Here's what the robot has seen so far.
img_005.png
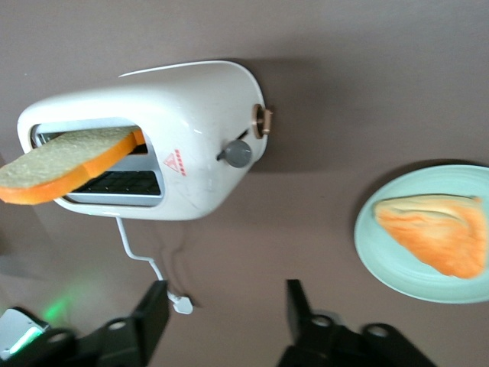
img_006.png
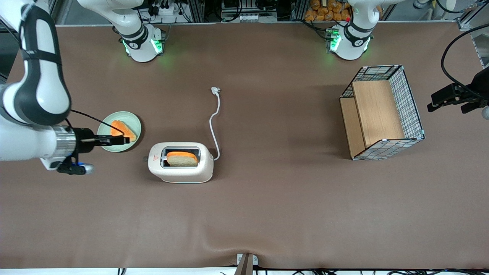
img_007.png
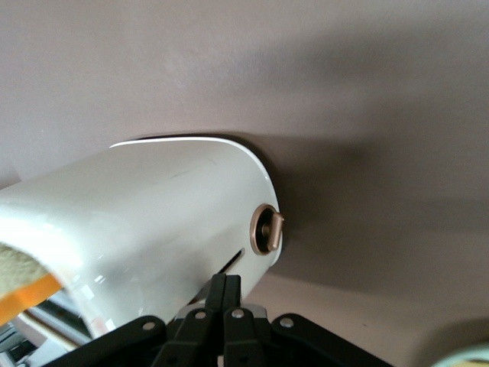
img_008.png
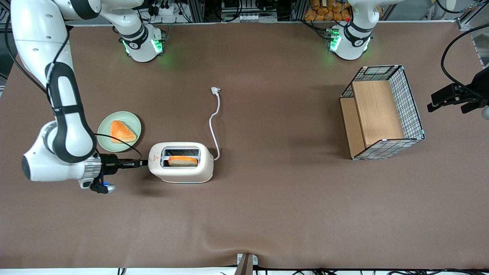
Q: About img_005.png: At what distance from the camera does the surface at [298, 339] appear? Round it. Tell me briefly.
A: 0.10 metres or so.
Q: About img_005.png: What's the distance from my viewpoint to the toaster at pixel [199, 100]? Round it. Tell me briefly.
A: Its depth is about 0.24 metres.
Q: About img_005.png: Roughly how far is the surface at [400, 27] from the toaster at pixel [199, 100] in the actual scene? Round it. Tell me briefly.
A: It comes to 0.21 metres.
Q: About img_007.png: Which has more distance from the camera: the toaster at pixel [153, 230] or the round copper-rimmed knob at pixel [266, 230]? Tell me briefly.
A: Probably the round copper-rimmed knob.
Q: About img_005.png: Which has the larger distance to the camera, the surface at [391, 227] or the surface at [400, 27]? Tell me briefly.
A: That would be the surface at [391, 227].
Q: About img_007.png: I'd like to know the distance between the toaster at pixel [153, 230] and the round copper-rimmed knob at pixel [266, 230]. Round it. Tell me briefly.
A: 0.09 metres or so.
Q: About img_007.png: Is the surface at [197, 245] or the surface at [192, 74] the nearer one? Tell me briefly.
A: the surface at [197, 245]
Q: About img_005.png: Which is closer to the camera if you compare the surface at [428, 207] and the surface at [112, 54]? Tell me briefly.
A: The surface at [428, 207] sits closer.
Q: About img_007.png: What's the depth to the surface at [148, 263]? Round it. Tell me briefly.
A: Somewhere near 0.15 metres.
